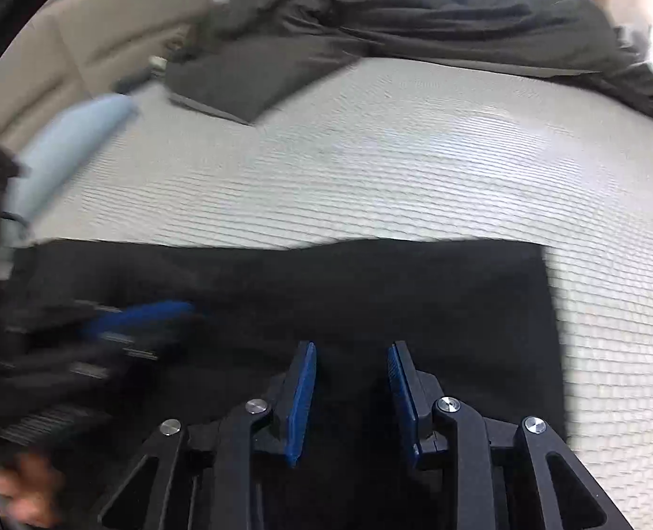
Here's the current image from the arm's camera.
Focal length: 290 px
[request] what depth is the pants at (386,285) at
Roughly is fine.
[reply] 6 in
[request] In this photo, does the surface at (444,192) lie less than 5 in from the point the shot was taken from?
[reply] no
[request] What distance separates the surface at (338,465) from the camera? Roughly is fine.
[reply] 4 in
[request] Looking at this photo, what's the depth of the surface at (347,34)? Roughly is fine.
[reply] 21 in
[request] From the camera, how far is the surface at (570,346)? Roughly is fine.
[reply] 5 in
[request] How much more distant from the viewpoint is the surface at (391,67) than the surface at (447,314)? Roughly is fine.
[reply] 13 in
